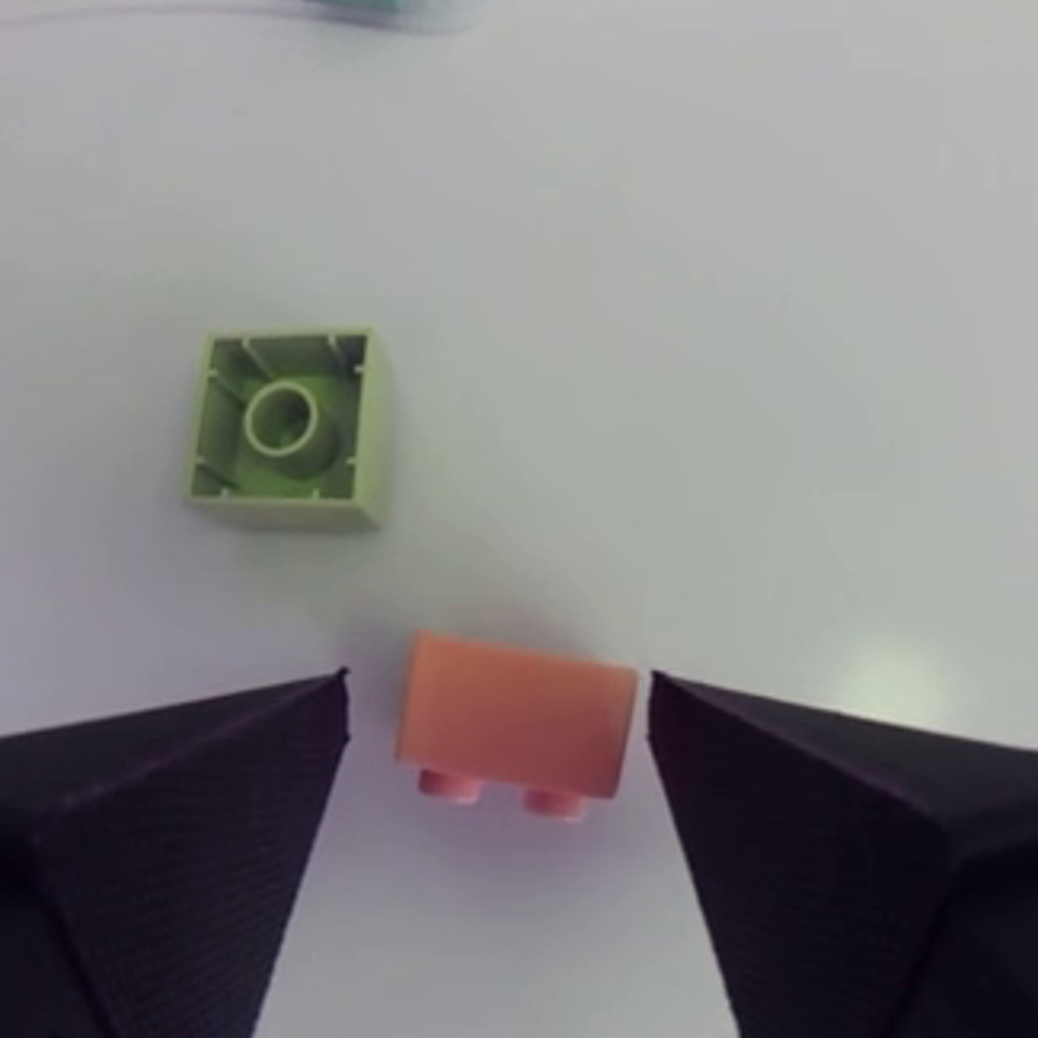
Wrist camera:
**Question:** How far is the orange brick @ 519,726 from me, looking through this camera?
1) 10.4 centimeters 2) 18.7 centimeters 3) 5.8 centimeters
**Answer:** 1

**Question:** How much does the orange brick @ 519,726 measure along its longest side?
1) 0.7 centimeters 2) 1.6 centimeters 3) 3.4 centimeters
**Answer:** 3

